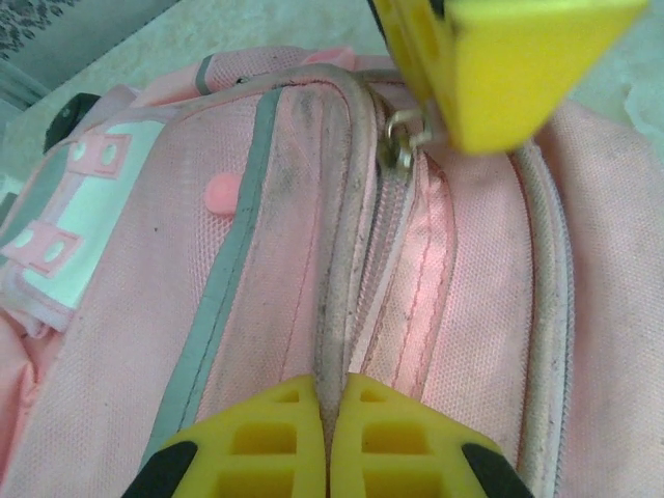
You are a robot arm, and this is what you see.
1. Which sits in front relative to the camera, the grey piping located at (337, 260) or the surface at (104, 277)?
the grey piping located at (337, 260)
2. Estimate depth: the surface at (522, 168).
roughly 4.9 inches
3. Can you tell me which is farther away, the surface at (385, 210) or the surface at (490, 452)?
the surface at (385, 210)
